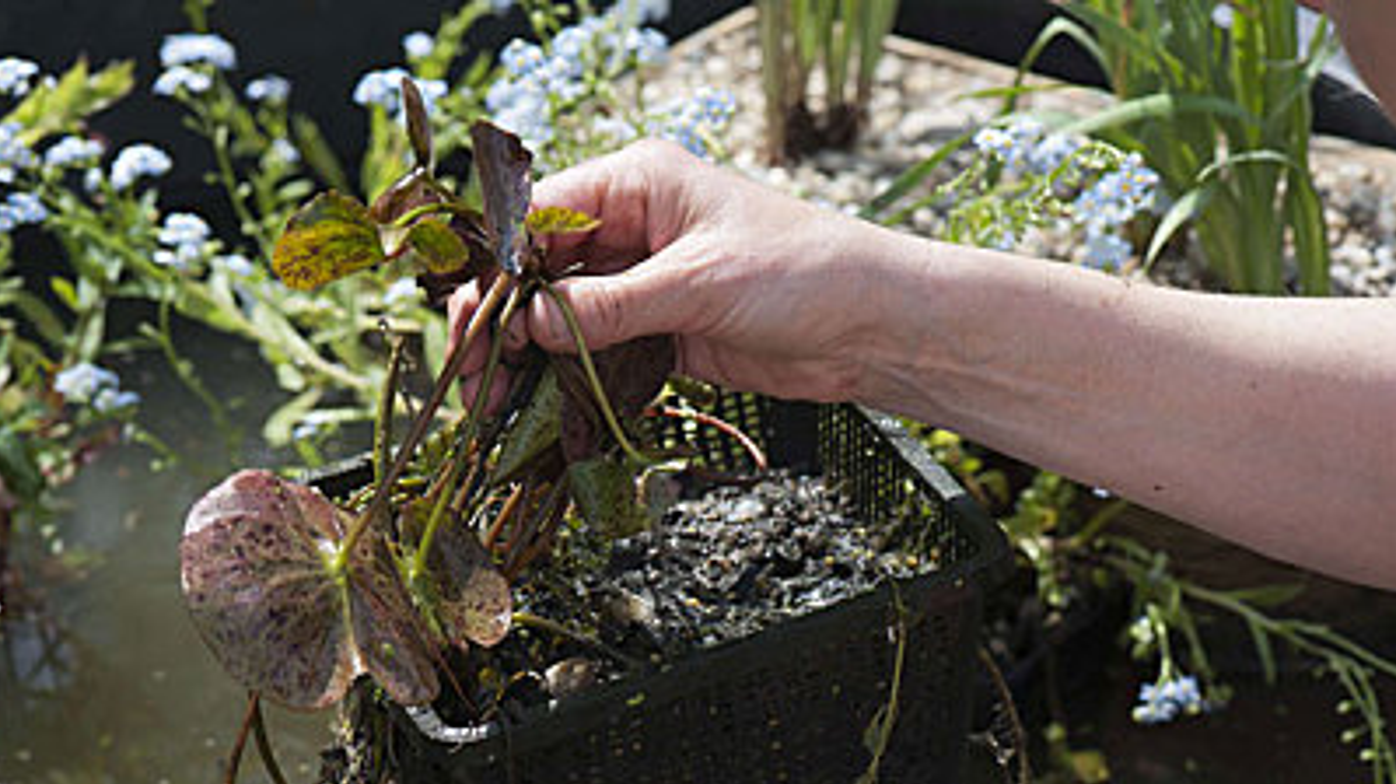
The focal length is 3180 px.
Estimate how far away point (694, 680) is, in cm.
109.3
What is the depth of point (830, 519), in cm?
119.3
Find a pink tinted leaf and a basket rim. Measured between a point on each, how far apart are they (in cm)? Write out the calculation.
Pink tinted leaf: at (299, 596), depth: about 103.4 cm
Basket rim: at (813, 621), depth: about 109.9 cm
Gap across the image: about 17.3 cm
Depth gap = 109.9 - 103.4 = 6.5 cm
Straight-line distance = sqrt(gap across the image^2 + depth gap^2) = sqrt(17.3^2 + 6.5^2) = 18.5 cm
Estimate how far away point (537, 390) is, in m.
1.087
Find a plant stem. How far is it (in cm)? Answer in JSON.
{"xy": [428, 407], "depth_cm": 105.4}
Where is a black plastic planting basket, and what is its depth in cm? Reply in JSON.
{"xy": [732, 705], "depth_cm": 111.7}
